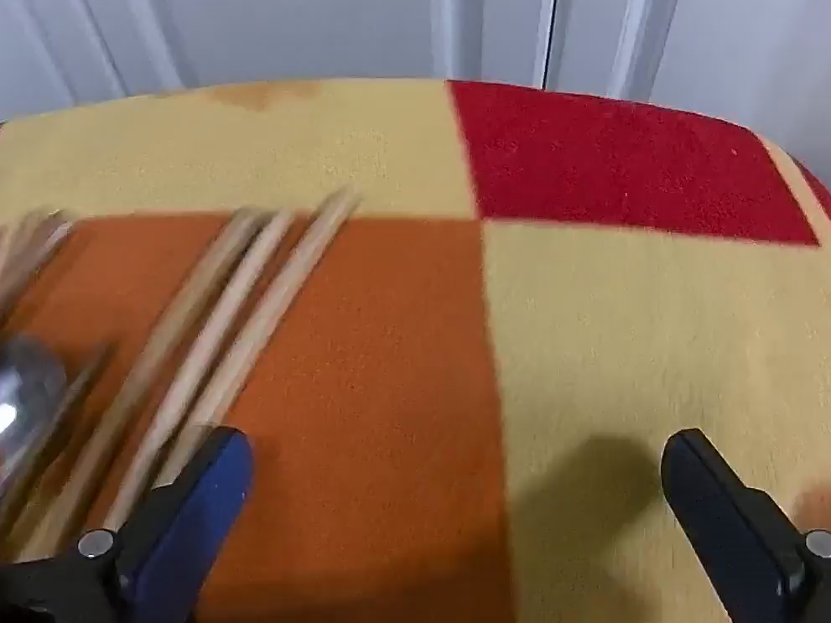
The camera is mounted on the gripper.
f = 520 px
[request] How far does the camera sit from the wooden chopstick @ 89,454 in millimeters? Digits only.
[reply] 134
